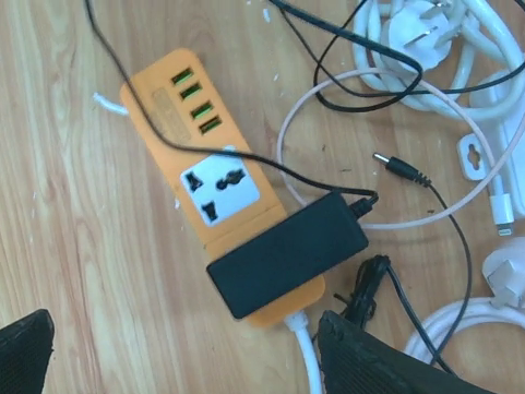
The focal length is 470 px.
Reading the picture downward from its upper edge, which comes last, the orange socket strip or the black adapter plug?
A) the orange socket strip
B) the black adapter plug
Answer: B
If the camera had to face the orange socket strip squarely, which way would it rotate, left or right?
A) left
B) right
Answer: A
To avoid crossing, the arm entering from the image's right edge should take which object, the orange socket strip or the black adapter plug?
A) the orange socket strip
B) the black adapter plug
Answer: B
